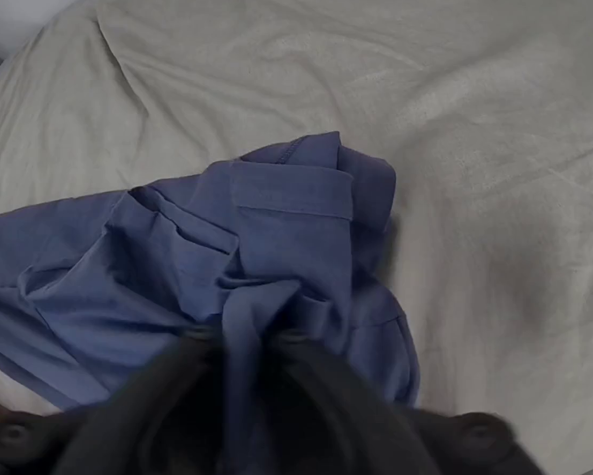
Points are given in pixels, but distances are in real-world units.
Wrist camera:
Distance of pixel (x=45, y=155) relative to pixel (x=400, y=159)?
The distance is about 367 mm.
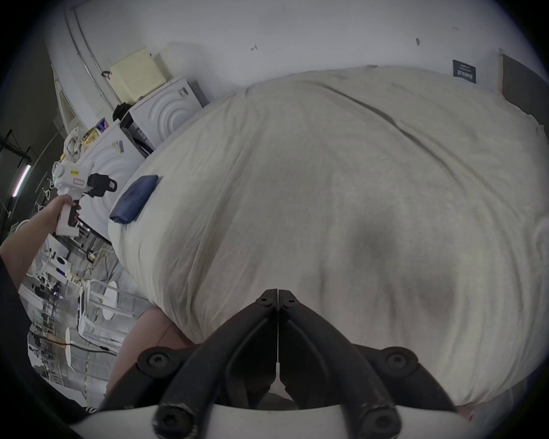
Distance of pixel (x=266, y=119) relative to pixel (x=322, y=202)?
The distance is about 308 mm.
